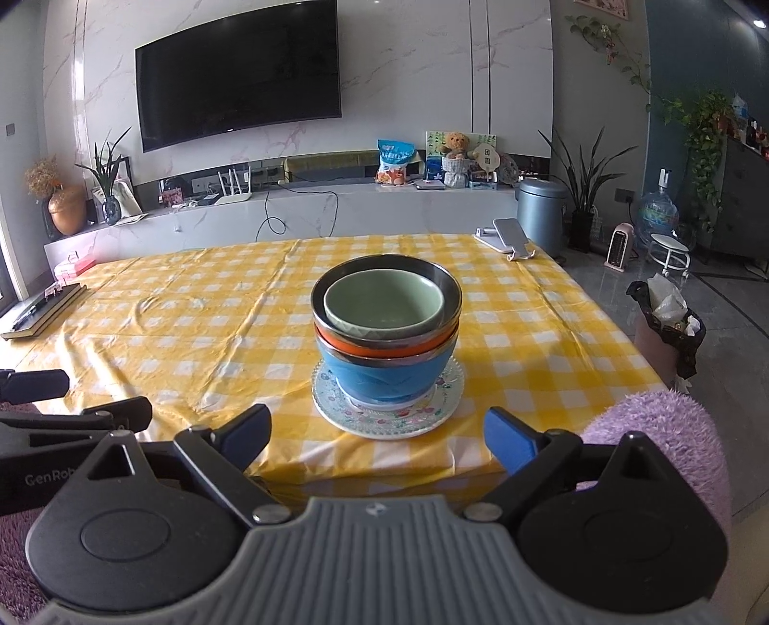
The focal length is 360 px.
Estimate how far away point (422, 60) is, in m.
1.499
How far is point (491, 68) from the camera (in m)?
1.509
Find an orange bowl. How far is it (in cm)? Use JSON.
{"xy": [335, 341], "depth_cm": 27.2}
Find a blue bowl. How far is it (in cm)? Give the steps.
Location: (390, 385)
Opposite edges: (332, 372), (444, 368)
Size in the image = √((444 − 332)² + (372 − 368)²) = 112 px
Real size ≈ 9.2 cm
Depth = focal length × real size / size in the image = 360 × 9.2 / 112 = 29.6 cm
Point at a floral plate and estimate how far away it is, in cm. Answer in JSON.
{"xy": [409, 421], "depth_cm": 30.2}
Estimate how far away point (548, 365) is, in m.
0.374
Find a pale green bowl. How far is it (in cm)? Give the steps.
Location: (385, 305)
Opposite edges: (323, 304), (443, 304)
Size in the image = 443 − 323 = 120 px
Real size ≈ 9.7 cm
Depth = focal length × real size / size in the image = 360 × 9.7 / 120 = 29.1 cm
